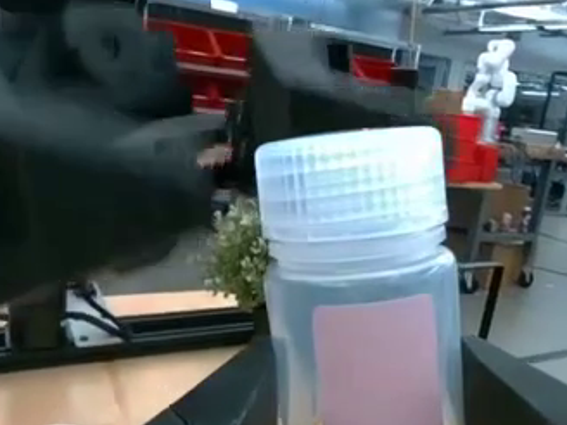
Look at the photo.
Input: What does the cap measure lengthwise?
Output: Around 1.2 inches.
